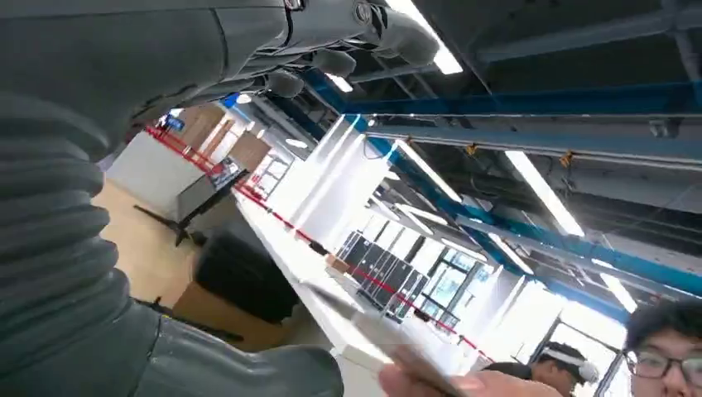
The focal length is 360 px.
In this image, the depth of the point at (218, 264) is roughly 75.6 centimeters.
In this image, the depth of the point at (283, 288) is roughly 78.8 centimeters.
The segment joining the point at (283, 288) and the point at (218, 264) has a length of 14.6 centimeters.
